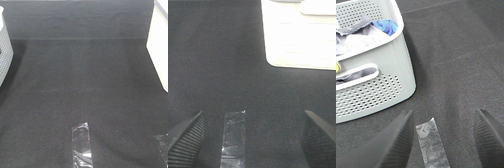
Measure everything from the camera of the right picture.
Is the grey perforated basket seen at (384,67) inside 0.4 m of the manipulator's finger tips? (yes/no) yes
